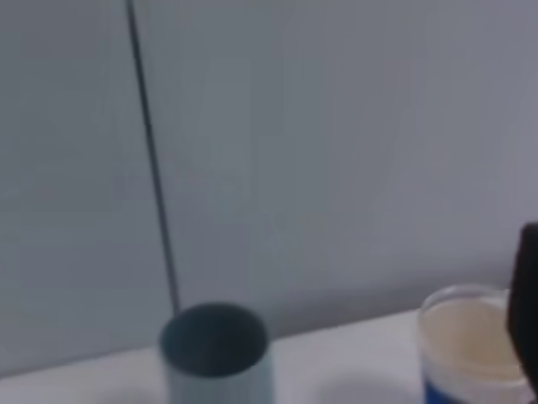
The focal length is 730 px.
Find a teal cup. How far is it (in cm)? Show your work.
Pixel: (217, 356)
Edge pixels: (161, 353), (270, 353)
Apparent span = 270 - 161 = 109 px
True span: about 6.4 cm
Depth = focal length * true span / apparent span = 730 * 6.4 / 109 = 42.9 cm
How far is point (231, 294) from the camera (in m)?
0.601
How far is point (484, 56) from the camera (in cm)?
55.9
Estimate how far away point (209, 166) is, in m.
0.557
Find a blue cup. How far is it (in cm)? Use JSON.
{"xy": [464, 344], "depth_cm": 41.1}
